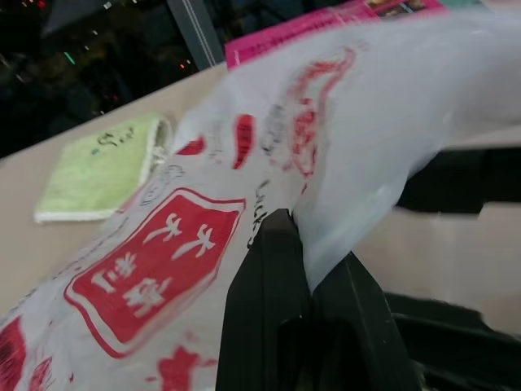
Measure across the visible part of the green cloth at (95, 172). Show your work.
True size ≈ 18.6 cm
Endpoints: (43, 221), (159, 115)
Apparent size = √((159 − 43)² + (221 − 115)²) = 157 px
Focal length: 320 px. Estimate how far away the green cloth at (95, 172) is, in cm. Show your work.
Depth = focal length × true size / apparent size = 320 × 18.6 / 157 = 37.9 cm
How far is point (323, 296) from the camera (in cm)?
6.1
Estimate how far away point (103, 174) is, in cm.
35.7
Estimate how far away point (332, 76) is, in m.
0.11
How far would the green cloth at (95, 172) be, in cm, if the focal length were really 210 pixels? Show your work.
Depth = focal length × true size / apparent size = 210 × 18.6 / 157 = 24.9 cm
